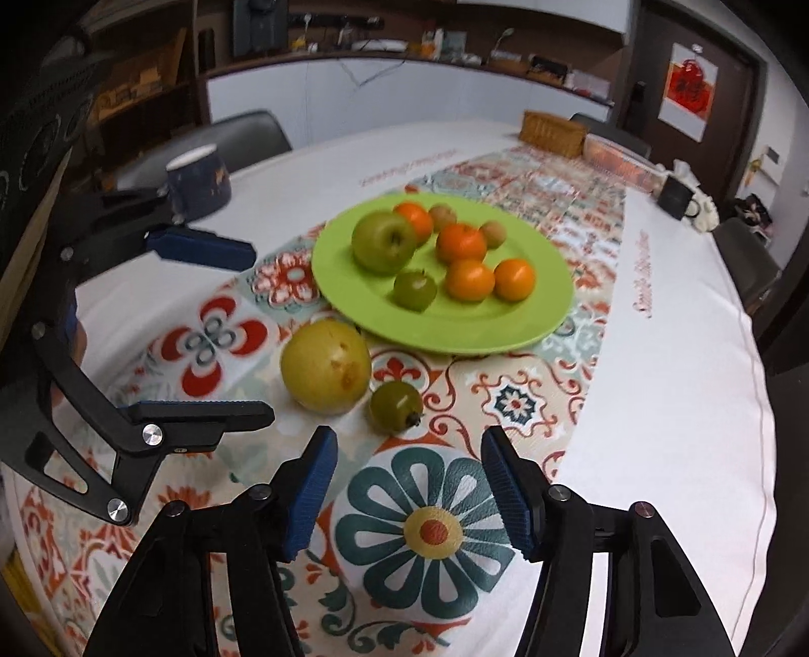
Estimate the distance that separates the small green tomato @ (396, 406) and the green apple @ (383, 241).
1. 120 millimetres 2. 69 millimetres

1

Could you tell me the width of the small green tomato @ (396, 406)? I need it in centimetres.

3.0 centimetres

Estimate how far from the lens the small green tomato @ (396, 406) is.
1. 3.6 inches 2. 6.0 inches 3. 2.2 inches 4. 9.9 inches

2

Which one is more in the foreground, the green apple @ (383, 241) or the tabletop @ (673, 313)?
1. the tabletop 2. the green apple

2

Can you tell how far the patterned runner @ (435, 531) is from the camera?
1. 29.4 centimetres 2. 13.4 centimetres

2

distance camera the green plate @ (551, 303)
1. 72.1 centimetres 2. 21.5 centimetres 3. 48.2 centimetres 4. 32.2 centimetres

2

